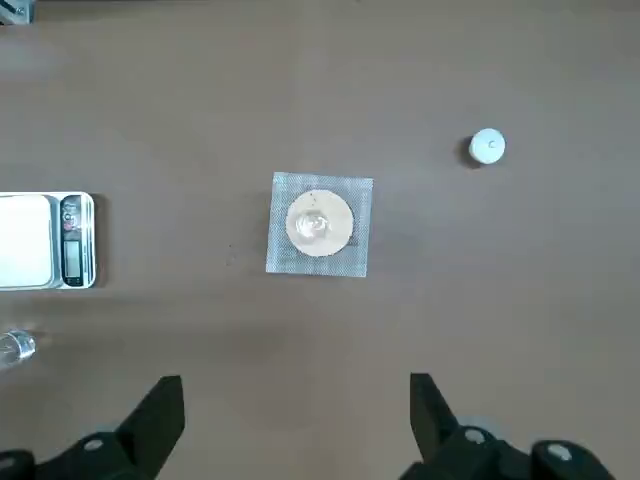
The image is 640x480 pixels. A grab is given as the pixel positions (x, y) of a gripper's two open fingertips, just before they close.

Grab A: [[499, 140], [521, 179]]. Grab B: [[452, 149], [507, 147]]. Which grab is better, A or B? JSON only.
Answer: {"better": "B", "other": "finger_hits_object"}

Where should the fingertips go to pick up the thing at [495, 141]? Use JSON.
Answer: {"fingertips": [[470, 129], [490, 170]]}

